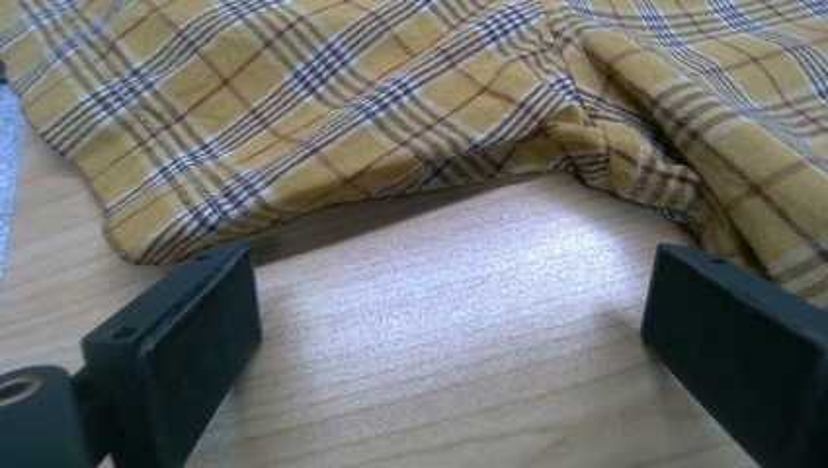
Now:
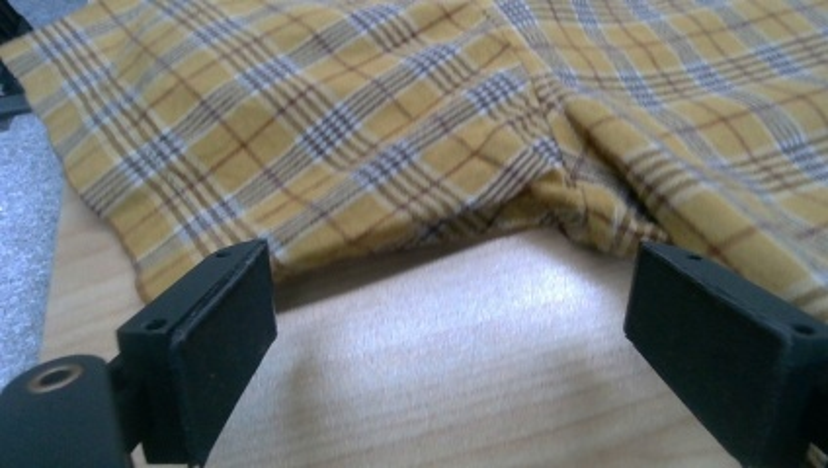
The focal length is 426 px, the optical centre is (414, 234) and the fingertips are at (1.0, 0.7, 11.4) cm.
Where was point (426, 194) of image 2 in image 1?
[430, 130]
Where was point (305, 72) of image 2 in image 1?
[294, 2]
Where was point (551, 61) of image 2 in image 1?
out of view
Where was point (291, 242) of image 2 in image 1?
[279, 180]
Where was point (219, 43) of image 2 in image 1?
out of view
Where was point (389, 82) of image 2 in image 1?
[388, 15]
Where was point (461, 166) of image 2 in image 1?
[469, 102]
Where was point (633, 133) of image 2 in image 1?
[661, 65]
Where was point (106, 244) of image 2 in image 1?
[73, 190]
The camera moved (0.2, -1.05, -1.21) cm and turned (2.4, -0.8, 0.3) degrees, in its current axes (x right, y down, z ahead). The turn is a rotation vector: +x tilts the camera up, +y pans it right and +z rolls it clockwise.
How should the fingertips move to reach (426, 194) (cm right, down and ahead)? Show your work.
Match in image 1: (430, 130)
Lens distortion: small
Without the rotation = (430, 130) rotated by (-2.4, 0.8, -0.3) degrees = (435, 149)
Disparity in y = 149 - 194 = -45 px
Pixels from centre = 149 - 234 = -85 px
Depth = (focal length * move down - pixels from centre * move ahead) / disparity = (426 * (-1.05) - (-85) * (-1.21)) / (-45) = (-447.3 - 102.85) / (-45) = -550.15 / (-45) = 12.2 cm
Right of the camera = (x - centre x) * depth / focal length = (426 - 414) * 12.2 / 426 = 0.3 cm
Down from the camera = (y - centre y) * depth / focal length = (194 - 234) * 12.2 / 426 = -1.1 cm
Offset = (right, down, depth) - fingertips = (0.3, -1.1, 12.2) - (1.0, 0.7, 11.4) = (-0.7, -1.8, 0.8) cm
Between the fingers? maybe
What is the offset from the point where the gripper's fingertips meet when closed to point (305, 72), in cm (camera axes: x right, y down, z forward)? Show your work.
Match in image 1: (294, 2)
Lens distortion: small
Without the rotation = (294, 2) rotated by (-2.4, 0.8, -0.3) degrees = (302, 26)
Disparity in y = 26 - 72 = -46 px
Pixels from centre = 26 - 234 = -208 px
Depth = (focal length * move down - pixels from centre * move ahead) / disparity = (426 * (-1.05) - (-208) * (-1.21)) / (-46) = (-447.3 - 251.68) / (-46) = -698.98 / (-46) = 15.2 cm
Right of the camera = (x - centre x) * depth / focal length = (305 - 414) * 15.2 / 426 = -3.9 cm
Down from the camera = (y - centre y) * depth / focal length = (72 - 234) * 15.2 / 426 = -5.8 cm
Offset = (right, down, depth) - fingertips = (-3.9, -5.8, 15.2) - (1.0, 0.7, 11.4) = (-4.9, -6.5, 3.8) cm
Between the fingers? no
